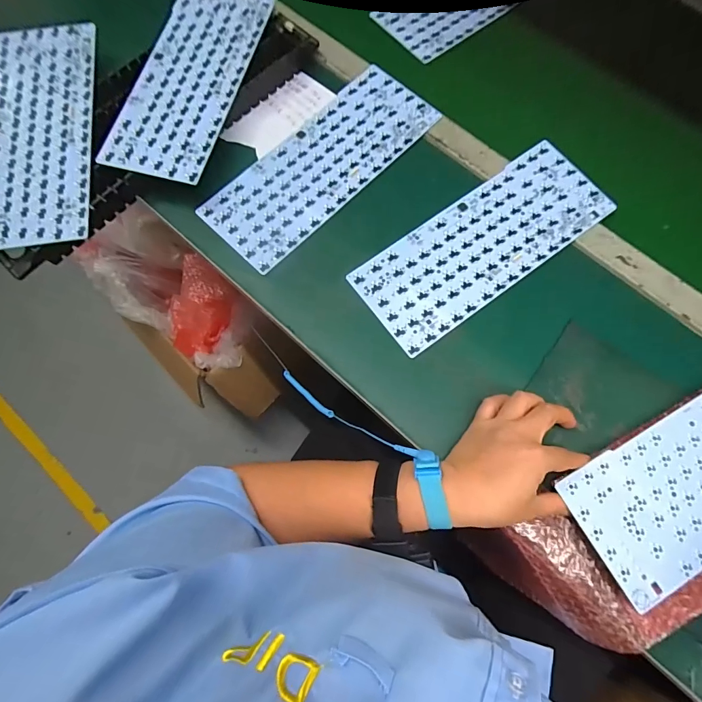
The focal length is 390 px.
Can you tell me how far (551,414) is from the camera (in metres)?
0.36

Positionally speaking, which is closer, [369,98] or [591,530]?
[591,530]

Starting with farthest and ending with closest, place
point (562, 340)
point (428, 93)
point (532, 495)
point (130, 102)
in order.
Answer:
point (428, 93), point (130, 102), point (562, 340), point (532, 495)

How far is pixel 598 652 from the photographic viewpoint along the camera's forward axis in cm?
46.1

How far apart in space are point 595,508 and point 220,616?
334mm

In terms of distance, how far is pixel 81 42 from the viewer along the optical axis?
0.51 m

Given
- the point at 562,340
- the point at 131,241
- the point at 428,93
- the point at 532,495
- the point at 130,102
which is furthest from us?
the point at 131,241

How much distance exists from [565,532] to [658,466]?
0.361ft

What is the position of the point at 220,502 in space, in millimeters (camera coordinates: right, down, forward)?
(-102, 119, 302)

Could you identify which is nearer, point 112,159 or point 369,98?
point 112,159

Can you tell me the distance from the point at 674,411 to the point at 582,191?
0.884 feet

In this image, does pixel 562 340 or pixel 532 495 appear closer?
pixel 532 495

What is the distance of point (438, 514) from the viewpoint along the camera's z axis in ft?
1.09

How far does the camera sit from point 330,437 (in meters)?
0.57

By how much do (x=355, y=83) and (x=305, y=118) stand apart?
0.271 ft

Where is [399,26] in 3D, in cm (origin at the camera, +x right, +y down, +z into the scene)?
(6.8, -45.5, 57.0)

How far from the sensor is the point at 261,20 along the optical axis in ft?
1.72

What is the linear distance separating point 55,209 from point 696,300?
2.345 ft

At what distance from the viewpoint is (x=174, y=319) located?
2.716 feet

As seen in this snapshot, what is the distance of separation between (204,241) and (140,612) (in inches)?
15.52

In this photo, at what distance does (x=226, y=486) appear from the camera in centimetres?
32.8

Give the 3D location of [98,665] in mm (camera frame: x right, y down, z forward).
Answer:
(-97, 122, 146)

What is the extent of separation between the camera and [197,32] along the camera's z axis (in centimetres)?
51.5
